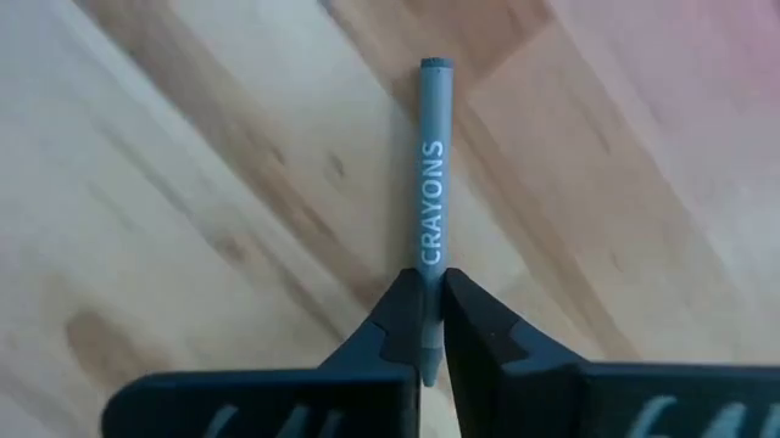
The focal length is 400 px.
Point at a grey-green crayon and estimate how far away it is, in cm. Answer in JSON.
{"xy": [434, 66], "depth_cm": 9.4}
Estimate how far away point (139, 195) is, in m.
0.105
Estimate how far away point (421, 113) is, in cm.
9.8
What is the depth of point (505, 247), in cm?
11.1
